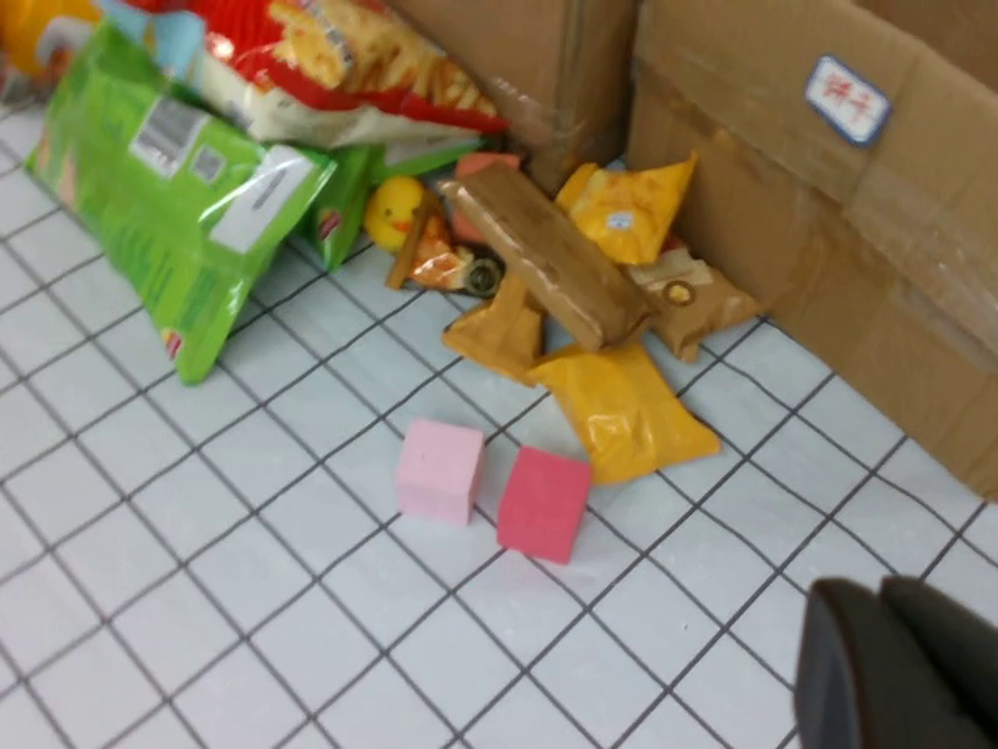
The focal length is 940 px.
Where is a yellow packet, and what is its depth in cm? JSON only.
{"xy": [626, 211], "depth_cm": 49.2}
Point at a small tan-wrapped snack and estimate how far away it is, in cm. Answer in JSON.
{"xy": [566, 272], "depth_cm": 47.3}
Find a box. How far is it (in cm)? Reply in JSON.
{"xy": [847, 217], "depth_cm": 42.4}
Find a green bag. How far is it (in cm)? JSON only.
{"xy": [189, 203], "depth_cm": 45.5}
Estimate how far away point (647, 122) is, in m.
0.512
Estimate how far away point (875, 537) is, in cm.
45.8
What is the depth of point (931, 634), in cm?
9.8
